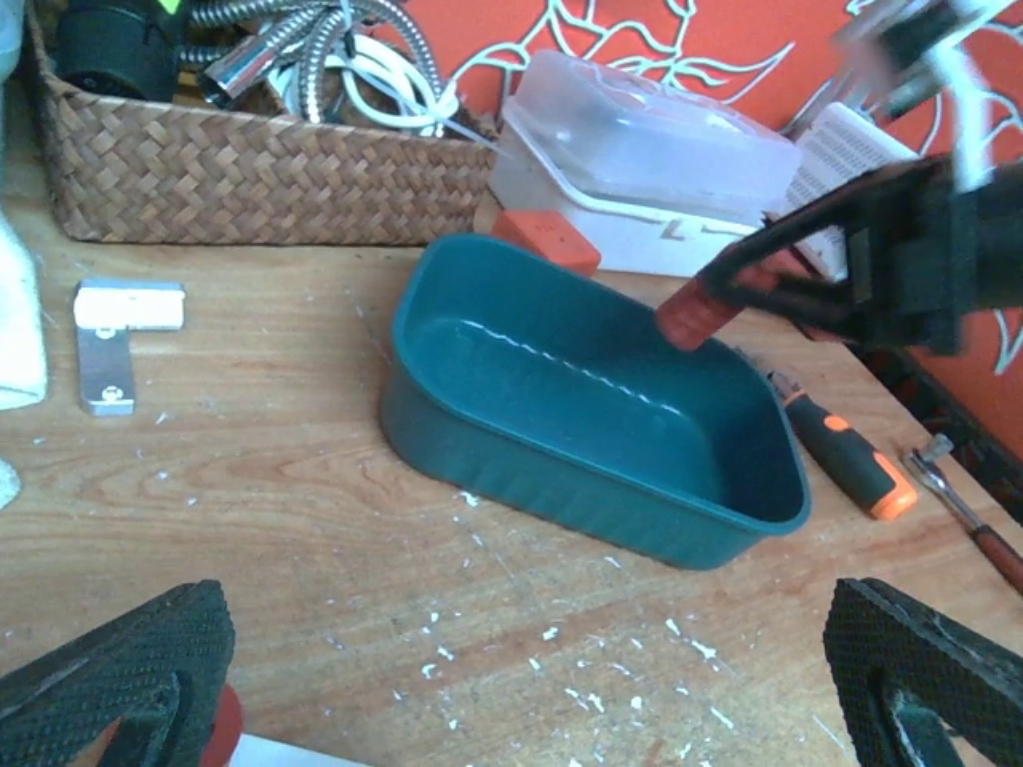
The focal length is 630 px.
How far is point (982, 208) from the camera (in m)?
0.220
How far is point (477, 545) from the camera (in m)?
0.308
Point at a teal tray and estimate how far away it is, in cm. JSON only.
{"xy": [537, 392], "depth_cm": 40.7}
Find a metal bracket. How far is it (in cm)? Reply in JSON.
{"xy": [112, 307], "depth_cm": 29.7}
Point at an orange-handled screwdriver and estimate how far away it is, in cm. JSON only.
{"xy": [868, 478], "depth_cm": 46.3}
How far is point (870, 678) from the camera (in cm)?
8.3
